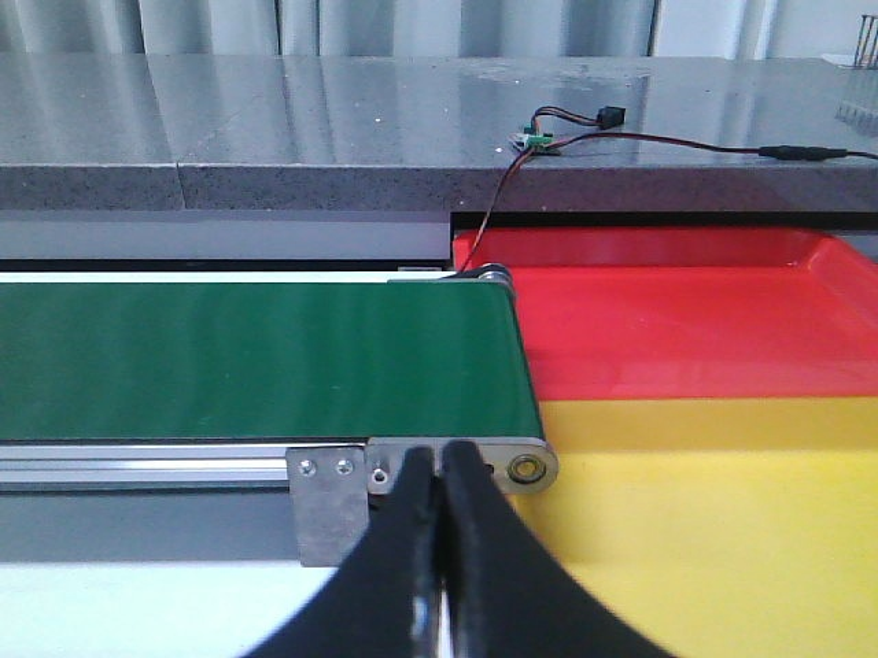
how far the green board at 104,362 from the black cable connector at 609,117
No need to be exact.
500 mm
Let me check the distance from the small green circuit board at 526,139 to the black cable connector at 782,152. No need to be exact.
207 mm
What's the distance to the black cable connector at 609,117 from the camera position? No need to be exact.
647 mm
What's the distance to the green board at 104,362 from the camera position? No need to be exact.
337 mm
